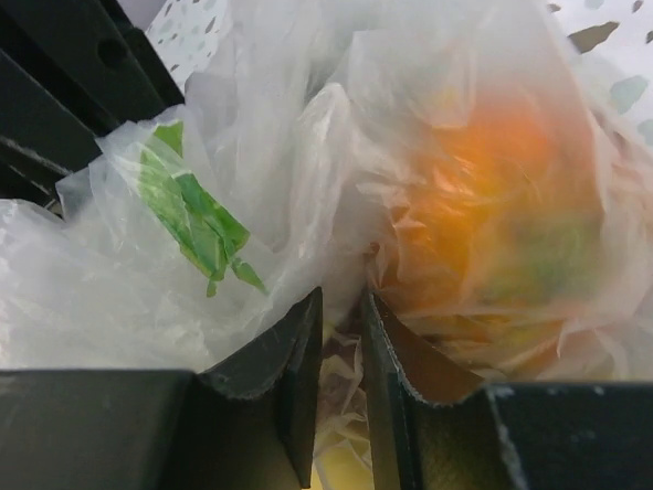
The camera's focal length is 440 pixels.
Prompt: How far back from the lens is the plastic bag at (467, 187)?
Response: About 6.3 in

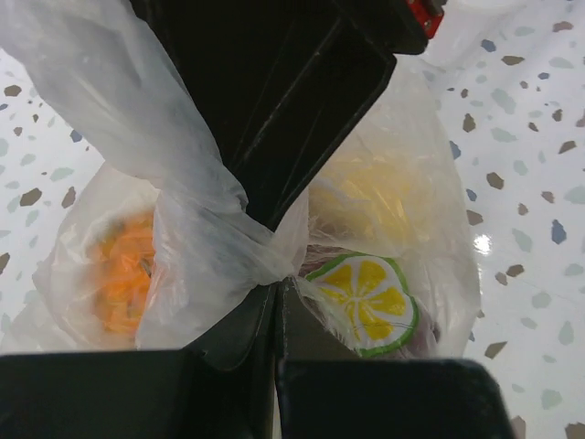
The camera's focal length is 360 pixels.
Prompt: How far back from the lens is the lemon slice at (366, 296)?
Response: About 7.1 in

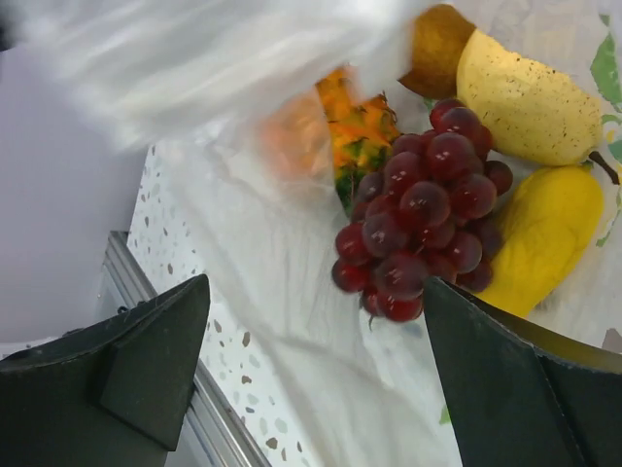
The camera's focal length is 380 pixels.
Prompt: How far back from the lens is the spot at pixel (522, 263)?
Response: About 7.9 in

